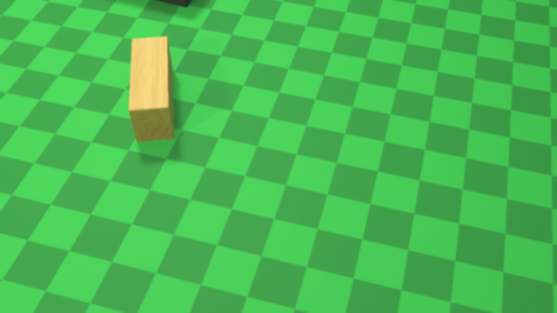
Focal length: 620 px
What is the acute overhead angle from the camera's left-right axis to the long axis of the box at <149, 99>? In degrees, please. approx. 83°
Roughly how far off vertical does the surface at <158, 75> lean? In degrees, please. approx. 90°
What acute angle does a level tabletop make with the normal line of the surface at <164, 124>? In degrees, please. approx. 0°
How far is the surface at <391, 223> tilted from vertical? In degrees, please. approx. 90°
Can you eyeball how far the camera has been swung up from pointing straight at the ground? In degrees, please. approx. 41°
